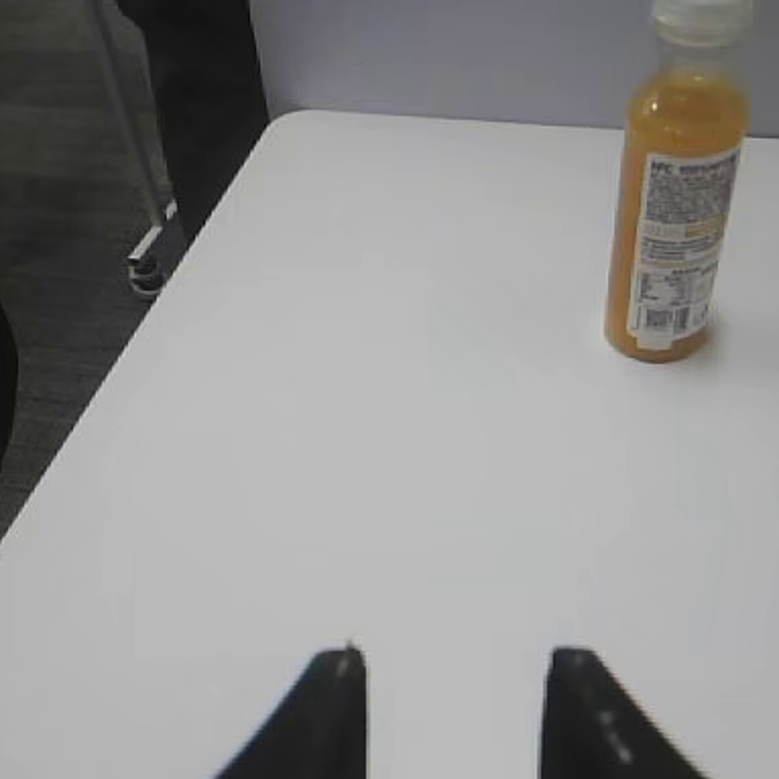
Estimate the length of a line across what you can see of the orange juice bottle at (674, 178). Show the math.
True span ≈ 5.0 cm
Edges: (622, 173), (733, 185)
Span in the image = √((733 − 622)² + (185 − 173)²) = 112 px
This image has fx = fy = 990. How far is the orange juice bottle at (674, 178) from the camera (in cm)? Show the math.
Depth = focal length × true span ÷ span in the image = 990 × 5.0 ÷ 112 = 44.2 cm
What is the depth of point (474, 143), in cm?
67.7
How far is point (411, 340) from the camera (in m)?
0.534
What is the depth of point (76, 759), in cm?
37.1
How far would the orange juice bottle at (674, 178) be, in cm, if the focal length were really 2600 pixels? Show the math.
Depth = focal length × true span ÷ span in the image = 2600 × 5.0 ÷ 112 = 116.1 cm
